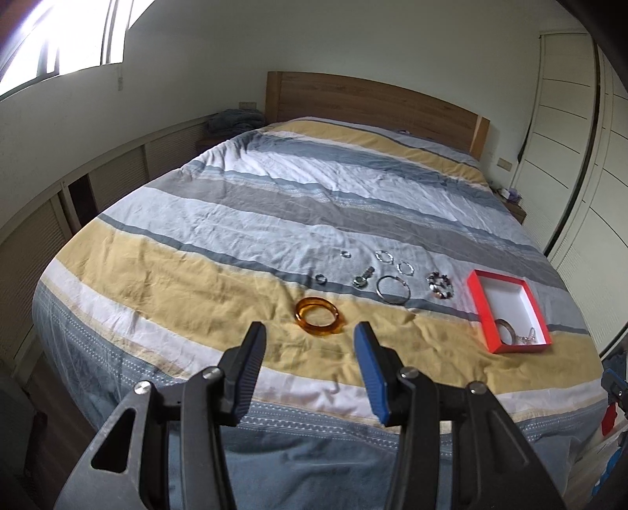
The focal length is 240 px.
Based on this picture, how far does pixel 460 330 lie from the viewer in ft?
1.268

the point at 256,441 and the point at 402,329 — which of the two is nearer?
the point at 256,441

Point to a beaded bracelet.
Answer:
[440, 285]

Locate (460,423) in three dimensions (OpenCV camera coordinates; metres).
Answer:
(0.051, 0.054, 0.057)

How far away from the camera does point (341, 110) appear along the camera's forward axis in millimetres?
1606

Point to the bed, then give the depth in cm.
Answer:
(275,204), 65.7 cm

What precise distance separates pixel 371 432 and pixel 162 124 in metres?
1.828

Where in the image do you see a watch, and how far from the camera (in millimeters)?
(363, 277), 472 millimeters

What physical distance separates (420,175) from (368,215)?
26.69 inches

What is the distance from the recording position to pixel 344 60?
1.363 meters

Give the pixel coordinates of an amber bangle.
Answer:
(320,316)

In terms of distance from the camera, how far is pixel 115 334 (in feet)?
0.926

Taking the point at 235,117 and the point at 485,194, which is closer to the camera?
the point at 485,194

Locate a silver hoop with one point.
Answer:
(393,290)

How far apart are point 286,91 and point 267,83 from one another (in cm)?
18.4

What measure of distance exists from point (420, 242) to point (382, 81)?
1616mm

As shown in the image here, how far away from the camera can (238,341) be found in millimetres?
333

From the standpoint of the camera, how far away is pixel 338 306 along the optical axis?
0.411 meters

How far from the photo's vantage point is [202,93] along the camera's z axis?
4.592 ft

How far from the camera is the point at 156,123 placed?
44.43 inches

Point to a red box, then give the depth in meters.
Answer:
(480, 302), 0.417 meters

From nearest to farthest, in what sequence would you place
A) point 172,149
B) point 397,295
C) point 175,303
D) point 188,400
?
1. point 188,400
2. point 175,303
3. point 397,295
4. point 172,149

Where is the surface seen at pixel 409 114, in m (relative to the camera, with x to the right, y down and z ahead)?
(0.769, -1.173, 1.508)
